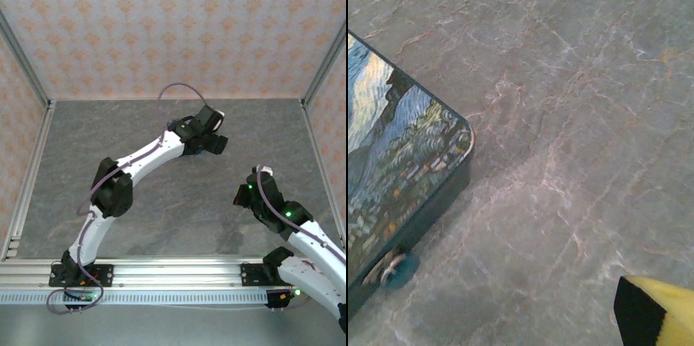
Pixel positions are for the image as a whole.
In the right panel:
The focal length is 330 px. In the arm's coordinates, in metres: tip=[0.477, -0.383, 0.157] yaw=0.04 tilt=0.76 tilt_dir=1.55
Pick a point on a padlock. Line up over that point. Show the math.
Padlock: at (395, 269)
Spot straight below the gripper: (469, 283)
Error right in the image ≈ -0.044 m
Error up in the image ≈ 0.010 m
Image right, in the arm's axes = (cos(yaw), sin(yaw)) = (cos(0.04), sin(0.04)) = (0.999, 0.040)
Image up, in the arm's axes = (-sin(yaw), cos(yaw)) = (-0.040, 0.999)
Move = error right × image right + error up × image up = -0.044 × (0.999, 0.040) + 0.010 × (-0.040, 0.999) = (-0.044, 0.008) m
Goal = tip + move = (0.477, -0.383) + (-0.044, 0.008) = (0.433, -0.375) m
Length of the move = √((-0.044)² + 0.008²) = 0.045 m
Lined up before the move (within 0.02 m)? 0.045 ≥ 0.02, so no
